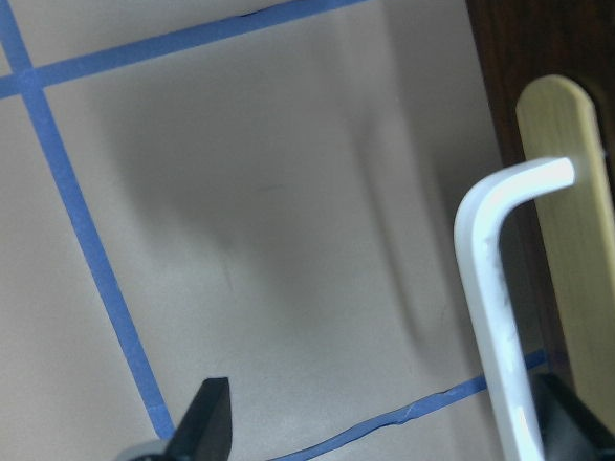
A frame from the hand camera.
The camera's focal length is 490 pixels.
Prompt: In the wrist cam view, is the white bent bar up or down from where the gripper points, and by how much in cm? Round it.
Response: 6cm up.

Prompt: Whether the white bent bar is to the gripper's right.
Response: Yes.

